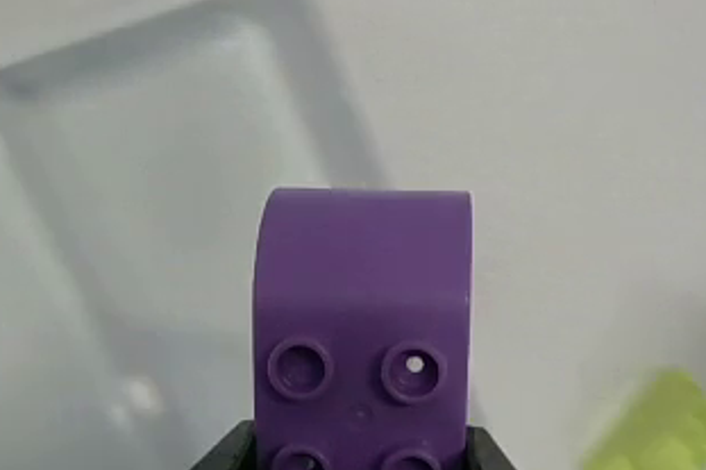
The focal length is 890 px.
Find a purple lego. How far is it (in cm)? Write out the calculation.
Pixel: (364, 271)
Opposite edges: (256, 373), (467, 380)
Span in the image = √((467 - 256)² + (380 - 373)²) = 211 px
Real span ≈ 3.1 cm
Depth = focal length × real span / span in the image = 890 × 3.1 / 211 = 13.1 cm
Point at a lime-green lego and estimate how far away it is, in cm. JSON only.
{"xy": [657, 452], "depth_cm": 43.3}
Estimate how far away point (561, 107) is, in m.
0.418
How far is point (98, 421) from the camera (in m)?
0.301
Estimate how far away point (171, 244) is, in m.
0.314
